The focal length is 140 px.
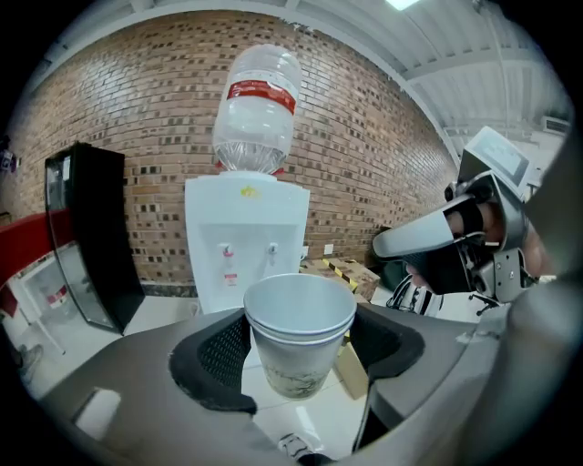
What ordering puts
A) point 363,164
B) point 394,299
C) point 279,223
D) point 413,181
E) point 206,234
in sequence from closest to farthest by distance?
point 206,234
point 279,223
point 394,299
point 363,164
point 413,181

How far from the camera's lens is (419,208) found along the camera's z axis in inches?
61.11

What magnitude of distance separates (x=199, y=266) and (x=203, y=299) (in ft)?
0.343

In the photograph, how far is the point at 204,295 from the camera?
306 millimetres

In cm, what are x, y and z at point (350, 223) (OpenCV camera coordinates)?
(49.7, -10.0, 114.9)

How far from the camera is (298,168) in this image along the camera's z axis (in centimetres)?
85.8

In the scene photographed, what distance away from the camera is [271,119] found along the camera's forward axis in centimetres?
28.3

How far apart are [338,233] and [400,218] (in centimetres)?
98.9

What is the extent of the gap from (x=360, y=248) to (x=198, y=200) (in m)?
1.382

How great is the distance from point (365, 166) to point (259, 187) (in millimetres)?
1124

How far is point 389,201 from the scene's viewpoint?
1267 mm

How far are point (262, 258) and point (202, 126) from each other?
0.848 m

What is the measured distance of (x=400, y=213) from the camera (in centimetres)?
140.3

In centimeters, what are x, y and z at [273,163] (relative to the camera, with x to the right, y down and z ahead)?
(-5.7, -20.7, 36.8)

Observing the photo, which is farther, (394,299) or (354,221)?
(354,221)

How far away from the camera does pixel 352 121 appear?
85.5 cm

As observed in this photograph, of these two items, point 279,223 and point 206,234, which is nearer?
point 206,234

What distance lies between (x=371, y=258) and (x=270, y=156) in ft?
4.948

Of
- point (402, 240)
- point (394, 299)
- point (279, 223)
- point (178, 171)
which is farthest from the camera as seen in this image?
point (394, 299)

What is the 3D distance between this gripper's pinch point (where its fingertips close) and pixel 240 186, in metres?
0.250

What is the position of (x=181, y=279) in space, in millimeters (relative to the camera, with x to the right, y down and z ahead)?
(-796, 322, 798)

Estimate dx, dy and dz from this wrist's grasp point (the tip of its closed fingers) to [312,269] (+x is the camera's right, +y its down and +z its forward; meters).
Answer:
(0.130, 0.195, 0.839)

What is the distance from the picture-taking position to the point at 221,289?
339 millimetres

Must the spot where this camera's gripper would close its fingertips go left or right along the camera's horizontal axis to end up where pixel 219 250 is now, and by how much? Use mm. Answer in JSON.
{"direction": "left", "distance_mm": 177}

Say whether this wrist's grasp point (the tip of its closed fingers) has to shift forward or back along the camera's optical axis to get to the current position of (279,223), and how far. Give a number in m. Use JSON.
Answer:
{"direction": "forward", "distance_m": 0.215}

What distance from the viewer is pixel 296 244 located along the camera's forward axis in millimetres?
371

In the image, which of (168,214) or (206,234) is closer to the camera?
(206,234)
